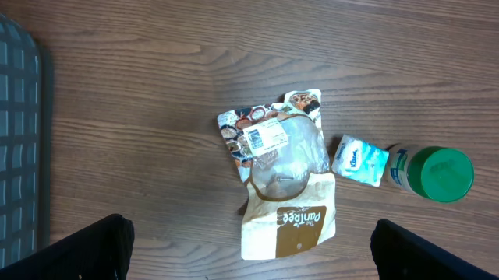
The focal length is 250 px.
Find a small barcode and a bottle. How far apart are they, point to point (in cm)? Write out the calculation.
Small barcode: at (257, 144), depth ≈ 31.5 cm
Bottle: at (430, 170), depth ≈ 29.3 cm
Offset in the image plane ≈ 20.4 cm
Depth offset = 31.5 − 29.3 = 2.2 cm
Straight-line distance = √(offset in the image plane² + depth offset²) = √(20.4² + 2.2²) = 20.5 cm
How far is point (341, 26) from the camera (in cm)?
36.2
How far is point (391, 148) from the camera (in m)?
0.375
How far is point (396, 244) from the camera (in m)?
0.081
